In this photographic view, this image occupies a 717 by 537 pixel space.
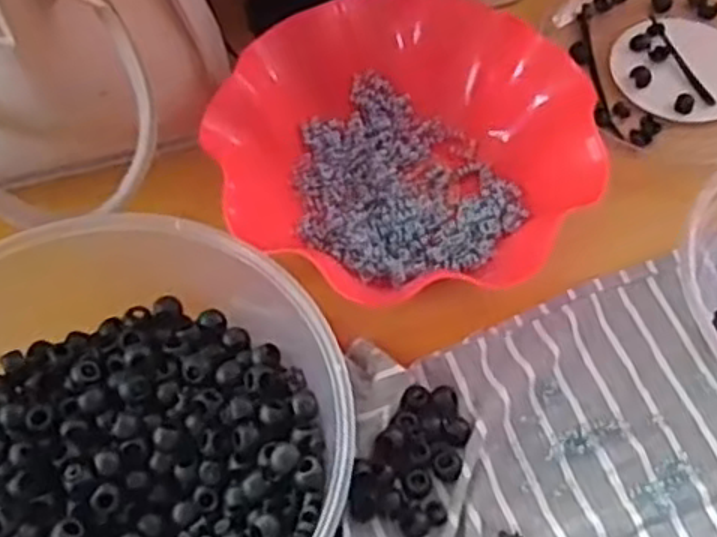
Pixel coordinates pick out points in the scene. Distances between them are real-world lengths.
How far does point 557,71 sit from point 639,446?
0.759 feet

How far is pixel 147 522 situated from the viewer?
0.431m

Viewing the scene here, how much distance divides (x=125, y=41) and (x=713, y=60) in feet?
1.339

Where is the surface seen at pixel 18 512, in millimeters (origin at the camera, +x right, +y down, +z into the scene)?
(-159, 114, 413)

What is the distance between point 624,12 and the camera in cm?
64.3

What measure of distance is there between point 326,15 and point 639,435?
321 millimetres

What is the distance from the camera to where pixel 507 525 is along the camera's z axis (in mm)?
445

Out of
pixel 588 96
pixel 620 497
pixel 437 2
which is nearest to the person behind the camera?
pixel 620 497

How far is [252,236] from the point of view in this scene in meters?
0.501

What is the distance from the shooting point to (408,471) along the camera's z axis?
46.1cm

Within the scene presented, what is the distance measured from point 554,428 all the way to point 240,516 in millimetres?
175

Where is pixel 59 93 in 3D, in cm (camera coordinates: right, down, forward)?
(-15.5, -9.1, 46.3)

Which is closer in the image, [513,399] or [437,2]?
[513,399]

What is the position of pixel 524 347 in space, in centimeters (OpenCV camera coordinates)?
(9.6, 4.5, 49.9)

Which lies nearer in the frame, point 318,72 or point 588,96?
point 588,96

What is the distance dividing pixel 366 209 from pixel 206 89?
12.1 centimetres

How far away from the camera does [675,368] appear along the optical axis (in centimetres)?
49.5

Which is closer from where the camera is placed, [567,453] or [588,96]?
[567,453]

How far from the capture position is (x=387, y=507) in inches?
17.59

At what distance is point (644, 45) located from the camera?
621 millimetres

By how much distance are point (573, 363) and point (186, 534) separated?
229mm

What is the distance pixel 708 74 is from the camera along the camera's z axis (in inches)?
23.84

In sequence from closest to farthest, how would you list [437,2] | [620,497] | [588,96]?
[620,497] → [588,96] → [437,2]
